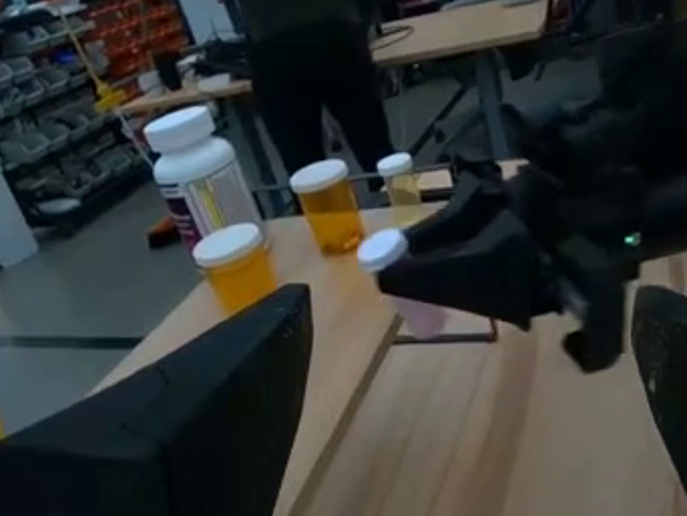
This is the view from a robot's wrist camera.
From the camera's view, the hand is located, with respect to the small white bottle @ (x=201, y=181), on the right.
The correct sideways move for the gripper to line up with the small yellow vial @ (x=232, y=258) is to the left.
